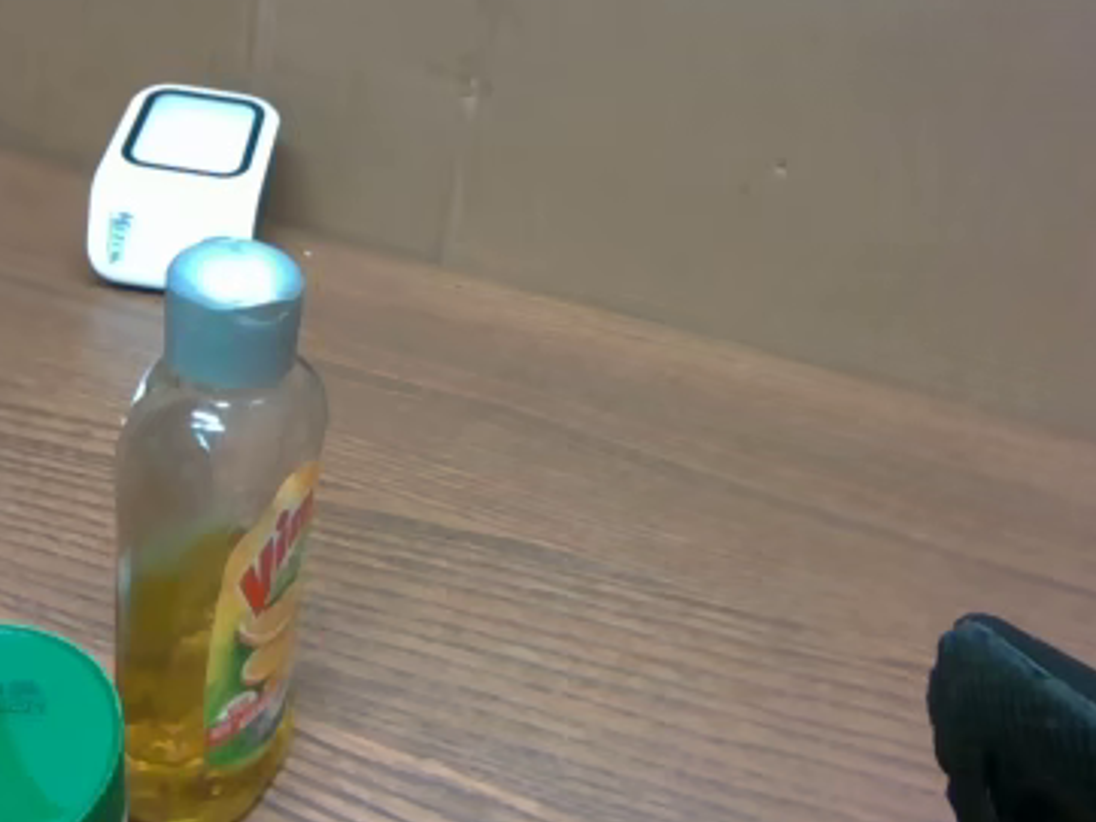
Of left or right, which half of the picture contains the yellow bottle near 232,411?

Left.

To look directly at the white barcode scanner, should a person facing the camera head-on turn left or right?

Right.

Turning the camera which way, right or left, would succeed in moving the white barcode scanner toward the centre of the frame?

Left.

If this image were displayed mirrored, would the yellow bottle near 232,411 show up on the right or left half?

Right.

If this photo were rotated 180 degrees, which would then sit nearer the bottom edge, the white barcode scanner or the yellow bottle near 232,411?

The white barcode scanner.

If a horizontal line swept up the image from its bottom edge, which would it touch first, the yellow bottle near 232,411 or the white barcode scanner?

The yellow bottle.

